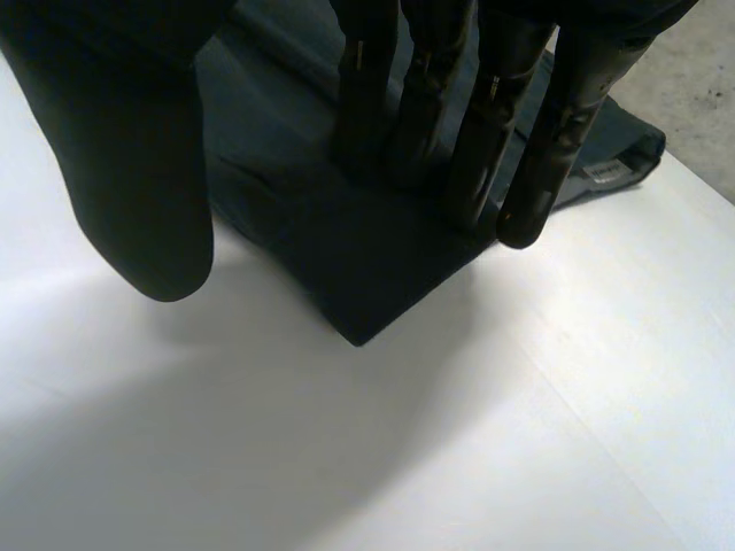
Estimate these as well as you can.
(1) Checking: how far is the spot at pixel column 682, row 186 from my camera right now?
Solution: 0.517m
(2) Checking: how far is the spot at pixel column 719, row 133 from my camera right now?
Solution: 0.538m
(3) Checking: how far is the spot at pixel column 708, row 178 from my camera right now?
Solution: 0.555m
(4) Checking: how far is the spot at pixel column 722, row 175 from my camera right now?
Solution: 0.544m
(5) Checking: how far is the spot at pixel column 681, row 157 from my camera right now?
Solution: 0.570m
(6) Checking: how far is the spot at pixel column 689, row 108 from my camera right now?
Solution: 0.553m
